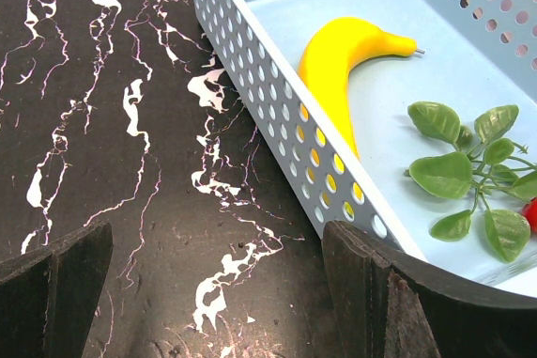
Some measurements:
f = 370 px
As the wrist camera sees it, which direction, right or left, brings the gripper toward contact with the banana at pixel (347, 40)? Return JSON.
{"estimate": "right"}
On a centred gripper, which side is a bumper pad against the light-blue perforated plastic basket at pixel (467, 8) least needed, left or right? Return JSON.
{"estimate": "left"}
